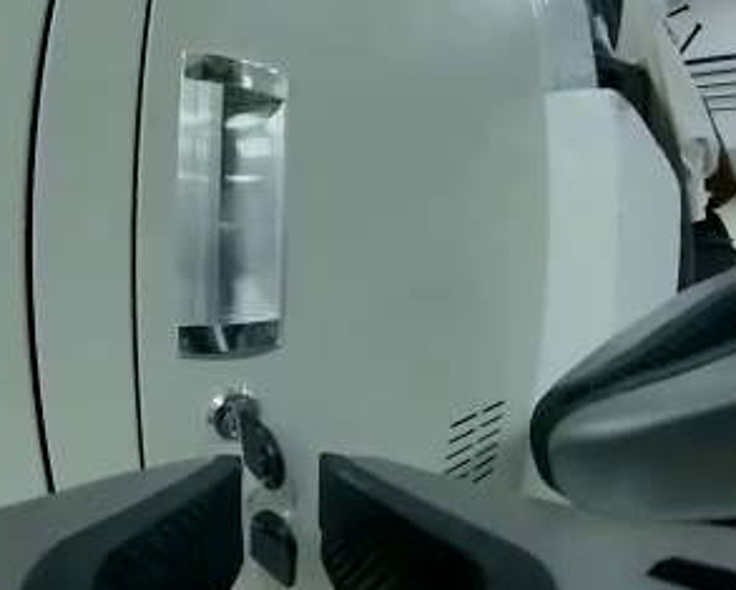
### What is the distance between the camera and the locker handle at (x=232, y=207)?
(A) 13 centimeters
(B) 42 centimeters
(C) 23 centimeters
(A)

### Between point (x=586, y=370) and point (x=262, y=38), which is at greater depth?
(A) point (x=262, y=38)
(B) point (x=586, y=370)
(A)

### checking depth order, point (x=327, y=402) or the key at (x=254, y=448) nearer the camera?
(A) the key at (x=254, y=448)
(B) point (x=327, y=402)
(A)

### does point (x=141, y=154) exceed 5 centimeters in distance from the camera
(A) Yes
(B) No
(A)

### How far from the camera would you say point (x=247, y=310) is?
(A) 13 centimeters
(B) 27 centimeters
(A)

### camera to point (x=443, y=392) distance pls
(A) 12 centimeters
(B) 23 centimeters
(B)

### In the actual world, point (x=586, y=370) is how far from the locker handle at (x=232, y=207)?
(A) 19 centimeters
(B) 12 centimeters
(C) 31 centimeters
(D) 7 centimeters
(B)

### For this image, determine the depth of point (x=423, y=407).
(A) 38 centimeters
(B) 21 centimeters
(B)

